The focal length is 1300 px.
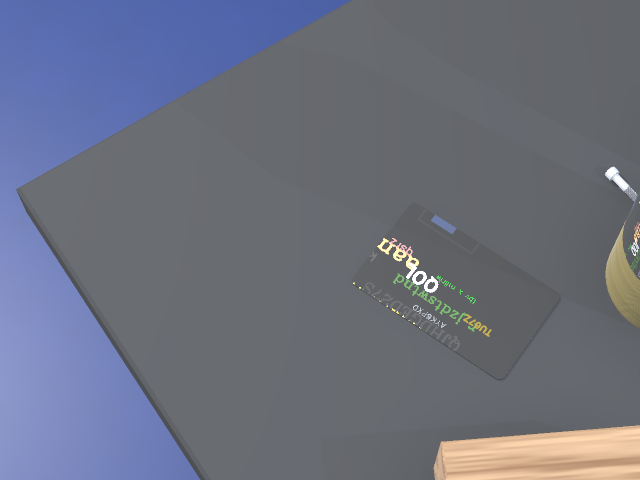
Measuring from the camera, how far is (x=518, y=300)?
24.32 inches

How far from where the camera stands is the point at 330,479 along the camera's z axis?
581 millimetres

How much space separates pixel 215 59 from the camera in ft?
4.923

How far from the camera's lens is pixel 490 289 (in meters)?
0.620

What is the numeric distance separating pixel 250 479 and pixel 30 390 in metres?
0.793

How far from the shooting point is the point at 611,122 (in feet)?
2.168

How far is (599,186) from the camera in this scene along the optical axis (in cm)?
64.5

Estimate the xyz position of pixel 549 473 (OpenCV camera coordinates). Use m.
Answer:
(0.095, 0.097, 0.539)

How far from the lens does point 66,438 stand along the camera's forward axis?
51.41 inches

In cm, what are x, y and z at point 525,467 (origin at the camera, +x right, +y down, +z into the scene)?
(8.6, 9.5, 54.0)

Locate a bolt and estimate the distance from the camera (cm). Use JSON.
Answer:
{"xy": [620, 182], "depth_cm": 64.0}

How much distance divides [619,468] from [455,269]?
5.18 inches

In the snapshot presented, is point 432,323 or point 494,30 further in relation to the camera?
point 494,30

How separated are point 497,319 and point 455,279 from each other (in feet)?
0.092

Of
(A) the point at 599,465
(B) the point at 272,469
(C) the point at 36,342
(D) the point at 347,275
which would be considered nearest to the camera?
(A) the point at 599,465

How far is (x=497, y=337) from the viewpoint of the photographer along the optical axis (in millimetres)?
610

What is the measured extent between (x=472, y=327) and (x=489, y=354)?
0.050ft

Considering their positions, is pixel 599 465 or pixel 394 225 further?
pixel 394 225
